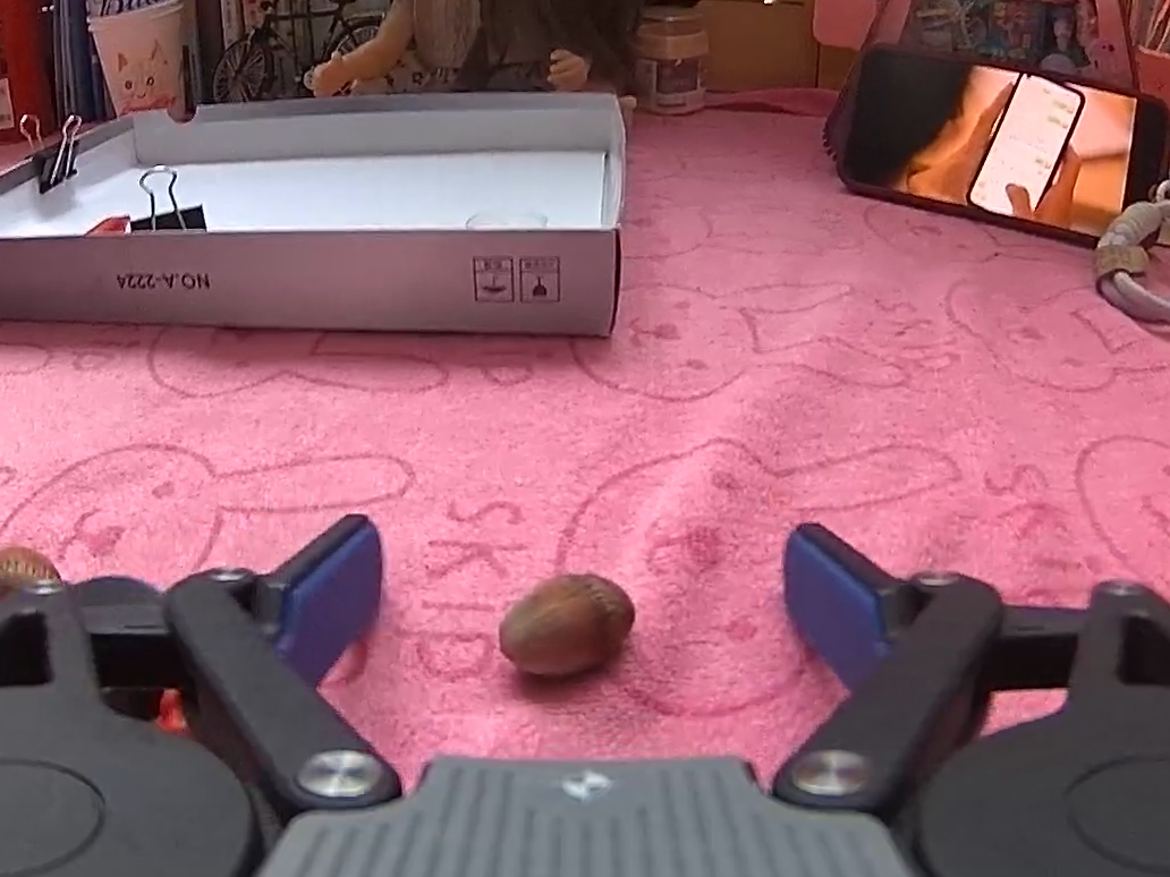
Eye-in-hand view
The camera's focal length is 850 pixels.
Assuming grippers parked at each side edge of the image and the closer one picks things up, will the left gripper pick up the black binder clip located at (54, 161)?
yes
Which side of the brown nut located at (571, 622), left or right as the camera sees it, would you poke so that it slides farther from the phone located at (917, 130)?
right
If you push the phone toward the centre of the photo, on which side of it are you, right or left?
right
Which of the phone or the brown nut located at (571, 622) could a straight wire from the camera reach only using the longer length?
the phone
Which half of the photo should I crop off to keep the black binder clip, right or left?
right
